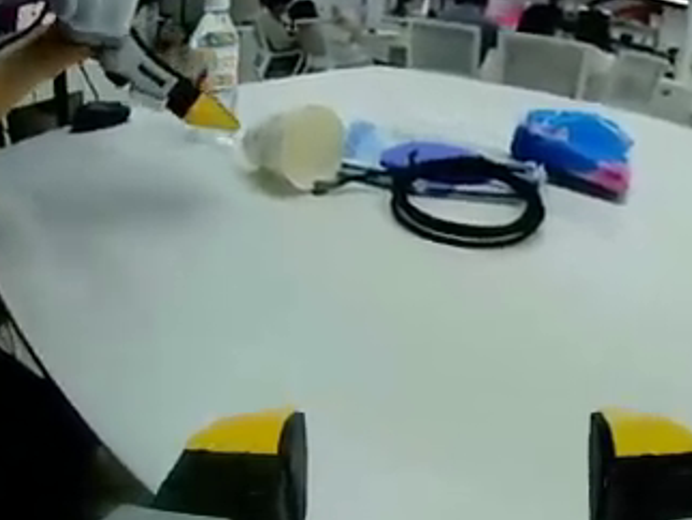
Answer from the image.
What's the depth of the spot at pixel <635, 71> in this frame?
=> Roughly 213.7 cm from the viewpoint.
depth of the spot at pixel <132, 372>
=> Its depth is about 20.5 cm.
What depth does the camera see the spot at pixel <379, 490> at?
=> The spot at pixel <379, 490> sits about 15.7 cm away.
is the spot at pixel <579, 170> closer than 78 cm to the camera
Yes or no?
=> yes
